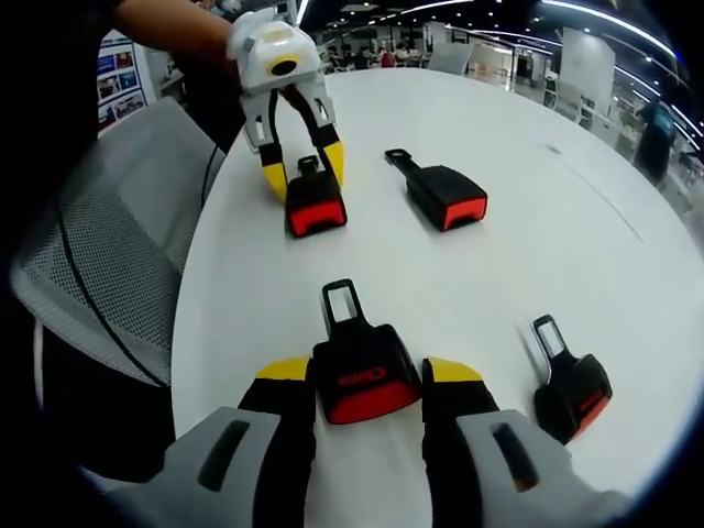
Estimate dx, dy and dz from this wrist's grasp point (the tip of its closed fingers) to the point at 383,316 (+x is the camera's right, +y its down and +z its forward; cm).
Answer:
(1.2, -2.5, 2.3)

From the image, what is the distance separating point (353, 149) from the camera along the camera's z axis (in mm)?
318

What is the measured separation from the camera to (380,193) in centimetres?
23.6

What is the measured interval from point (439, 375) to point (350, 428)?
0.203ft

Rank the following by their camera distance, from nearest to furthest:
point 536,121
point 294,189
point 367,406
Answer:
1. point 367,406
2. point 294,189
3. point 536,121

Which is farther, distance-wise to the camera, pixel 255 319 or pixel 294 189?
pixel 294 189

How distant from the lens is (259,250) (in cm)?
20.0

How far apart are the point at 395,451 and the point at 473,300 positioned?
111mm

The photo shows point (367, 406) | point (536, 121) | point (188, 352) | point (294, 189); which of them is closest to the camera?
point (367, 406)

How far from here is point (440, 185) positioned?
0.19 metres

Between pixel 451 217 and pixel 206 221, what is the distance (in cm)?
27.6

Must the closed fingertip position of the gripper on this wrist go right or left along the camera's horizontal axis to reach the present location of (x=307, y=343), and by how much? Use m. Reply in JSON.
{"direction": "left", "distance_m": 0.037}

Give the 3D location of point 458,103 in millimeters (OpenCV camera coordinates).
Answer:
(266, -421, 485)

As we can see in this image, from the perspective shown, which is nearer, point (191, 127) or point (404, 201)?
point (404, 201)

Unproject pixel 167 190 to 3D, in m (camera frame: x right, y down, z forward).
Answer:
(-0.291, -0.104, 0.253)

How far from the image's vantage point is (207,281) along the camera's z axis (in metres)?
0.18

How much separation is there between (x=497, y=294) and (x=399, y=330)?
78 mm

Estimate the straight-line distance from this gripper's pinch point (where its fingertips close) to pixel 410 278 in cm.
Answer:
7.1

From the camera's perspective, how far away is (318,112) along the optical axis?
196 mm

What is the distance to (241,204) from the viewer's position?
257 millimetres

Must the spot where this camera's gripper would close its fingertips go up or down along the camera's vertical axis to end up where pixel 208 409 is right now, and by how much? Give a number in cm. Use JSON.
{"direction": "down", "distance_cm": 4.1}

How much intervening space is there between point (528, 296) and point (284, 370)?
0.17 metres

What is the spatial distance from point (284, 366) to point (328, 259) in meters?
0.10

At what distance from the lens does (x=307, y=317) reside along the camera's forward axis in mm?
153

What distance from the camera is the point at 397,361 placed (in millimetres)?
106

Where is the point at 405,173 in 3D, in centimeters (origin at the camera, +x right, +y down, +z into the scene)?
(5.2, -9.8, 24.9)

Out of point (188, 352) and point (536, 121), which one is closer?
point (188, 352)
